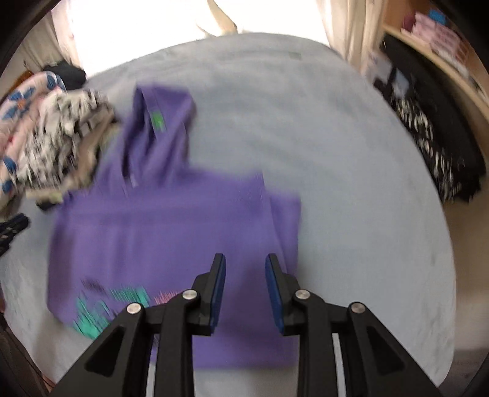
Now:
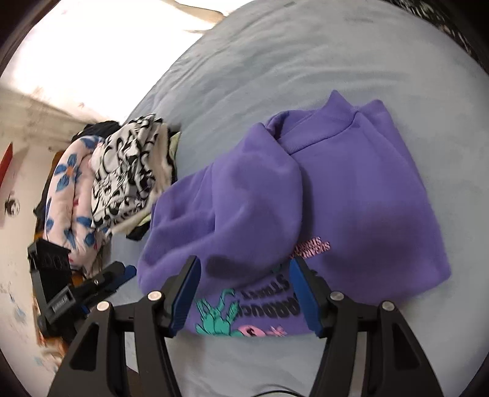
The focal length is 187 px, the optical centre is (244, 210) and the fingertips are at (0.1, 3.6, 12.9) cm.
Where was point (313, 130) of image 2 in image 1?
[219, 198]
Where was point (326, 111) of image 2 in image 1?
[241, 185]
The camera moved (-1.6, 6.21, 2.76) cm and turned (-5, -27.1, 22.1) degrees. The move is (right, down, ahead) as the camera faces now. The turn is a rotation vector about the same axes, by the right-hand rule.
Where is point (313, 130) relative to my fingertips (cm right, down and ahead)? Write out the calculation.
In image 1: (219, 198)
Lens distortion: too large to triangulate
Estimated depth ≈ 23.4 cm
Right of the camera ≈ 9.7 cm
Down from the camera ≈ -11.2 cm
From the fingertips = (right, down, depth) - fingertips = (9.7, -11.2, 23.4) - (0.1, 3.6, 12.9) = (9.6, -14.8, 10.5) cm
Would closing now pinch that exact spot? no
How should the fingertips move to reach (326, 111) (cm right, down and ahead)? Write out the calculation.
In image 1: (241, 185)
Lens distortion: too large to triangulate
Estimated depth ≈ 21.6 cm
Right of the camera ≈ 11.4 cm
Down from the camera ≈ -13.8 cm
From the fingertips = (right, down, depth) - fingertips = (11.4, -13.8, 21.6) - (0.1, 3.6, 12.9) = (11.3, -17.4, 8.7) cm
Would closing now pinch that exact spot? no
